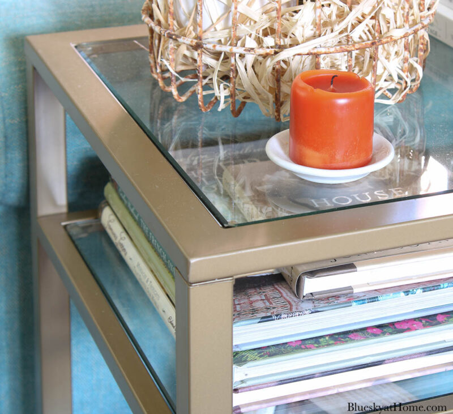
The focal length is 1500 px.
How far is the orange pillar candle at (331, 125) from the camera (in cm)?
130.5
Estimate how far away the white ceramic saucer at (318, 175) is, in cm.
132.5
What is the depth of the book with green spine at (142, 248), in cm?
156.4
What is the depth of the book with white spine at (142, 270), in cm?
154.4
